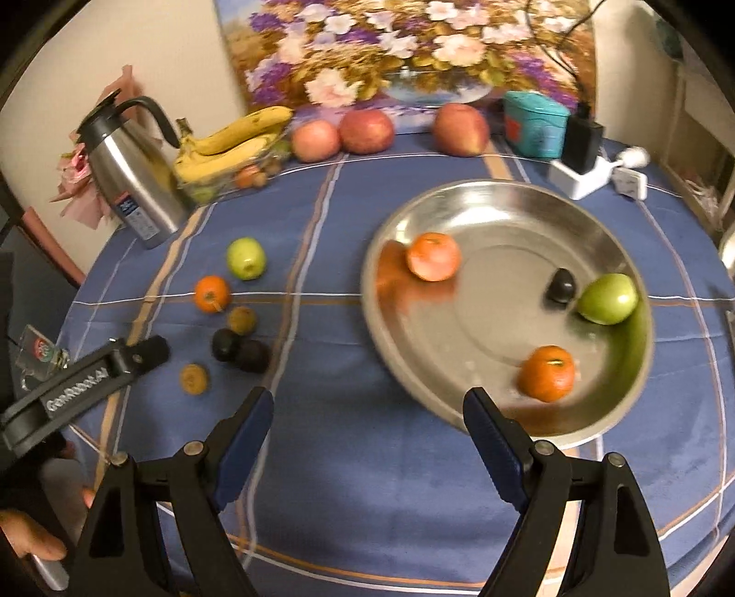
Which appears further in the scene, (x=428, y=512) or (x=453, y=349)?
(x=453, y=349)

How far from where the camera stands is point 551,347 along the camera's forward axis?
0.15 m

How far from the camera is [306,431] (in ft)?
0.58

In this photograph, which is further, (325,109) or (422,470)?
(325,109)

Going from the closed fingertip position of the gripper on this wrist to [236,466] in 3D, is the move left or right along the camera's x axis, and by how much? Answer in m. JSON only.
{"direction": "left", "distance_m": 0.040}

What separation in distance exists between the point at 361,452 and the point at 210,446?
115 mm

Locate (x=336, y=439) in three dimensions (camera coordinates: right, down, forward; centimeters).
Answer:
(-1.9, 8.1, 17.1)

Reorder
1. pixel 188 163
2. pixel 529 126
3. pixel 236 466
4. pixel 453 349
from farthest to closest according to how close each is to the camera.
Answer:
pixel 188 163
pixel 529 126
pixel 453 349
pixel 236 466

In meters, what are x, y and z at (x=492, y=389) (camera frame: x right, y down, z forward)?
(0.083, 0.048, 0.167)

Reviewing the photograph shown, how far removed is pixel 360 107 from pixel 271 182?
7.15 inches

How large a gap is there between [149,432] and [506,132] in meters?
0.58

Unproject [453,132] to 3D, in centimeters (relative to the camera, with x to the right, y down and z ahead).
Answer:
(10.6, -22.3, 27.9)

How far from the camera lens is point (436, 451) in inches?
6.10

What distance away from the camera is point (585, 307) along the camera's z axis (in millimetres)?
164

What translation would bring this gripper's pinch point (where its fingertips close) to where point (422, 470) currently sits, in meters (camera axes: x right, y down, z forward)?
(0.033, 0.058, 0.021)

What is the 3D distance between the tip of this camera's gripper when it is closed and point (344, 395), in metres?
0.06

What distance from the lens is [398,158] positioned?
1.071 ft

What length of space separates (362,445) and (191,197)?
44.2 centimetres

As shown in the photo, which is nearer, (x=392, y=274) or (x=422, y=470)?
(x=422, y=470)

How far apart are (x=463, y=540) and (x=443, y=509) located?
2.6 cm

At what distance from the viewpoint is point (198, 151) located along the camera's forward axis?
1.113 feet

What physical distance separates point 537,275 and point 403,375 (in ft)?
0.49

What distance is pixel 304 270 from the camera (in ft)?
0.83

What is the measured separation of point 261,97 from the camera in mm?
336

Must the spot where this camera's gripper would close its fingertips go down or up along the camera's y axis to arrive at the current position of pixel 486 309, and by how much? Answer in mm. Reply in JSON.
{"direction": "up", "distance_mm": 41}

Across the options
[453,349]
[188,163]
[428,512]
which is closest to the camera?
[428,512]

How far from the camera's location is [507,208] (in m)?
0.23
